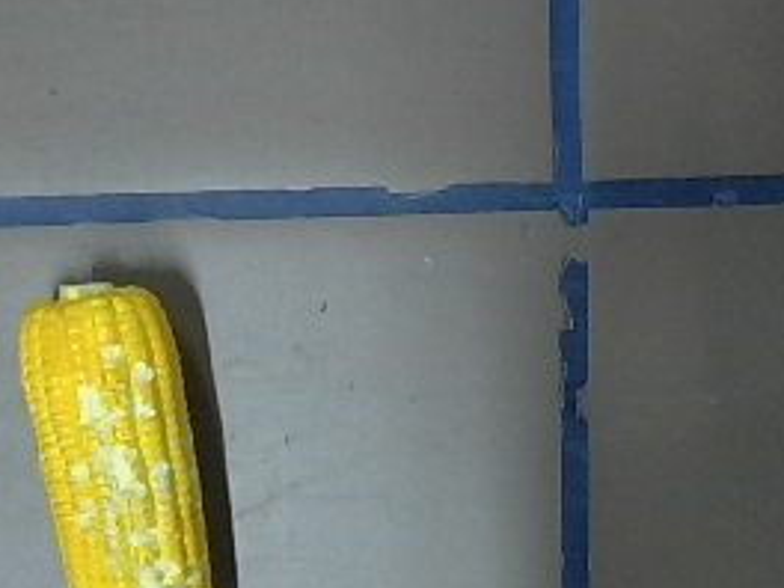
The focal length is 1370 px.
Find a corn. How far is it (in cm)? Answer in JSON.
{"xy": [105, 390], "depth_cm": 44.8}
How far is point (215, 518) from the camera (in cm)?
49.6
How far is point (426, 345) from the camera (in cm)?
48.2
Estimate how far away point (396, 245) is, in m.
0.474
